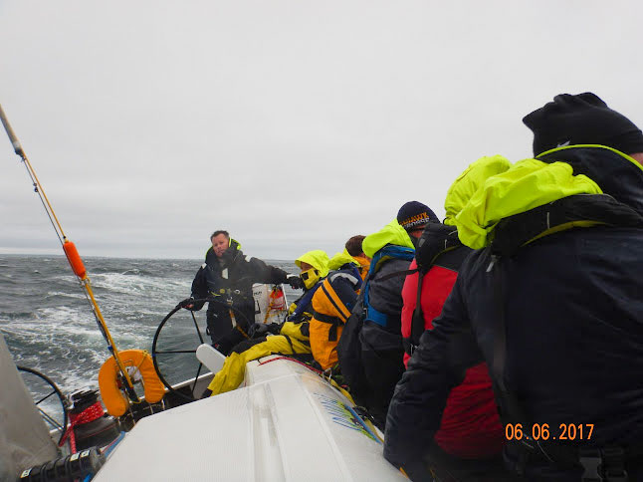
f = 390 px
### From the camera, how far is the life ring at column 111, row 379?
292 cm

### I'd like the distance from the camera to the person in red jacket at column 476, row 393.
131 cm

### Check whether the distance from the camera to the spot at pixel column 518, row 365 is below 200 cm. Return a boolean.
True

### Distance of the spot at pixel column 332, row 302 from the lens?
242 cm

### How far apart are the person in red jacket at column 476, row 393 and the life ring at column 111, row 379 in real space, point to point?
268 cm

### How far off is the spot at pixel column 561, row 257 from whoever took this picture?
90 cm

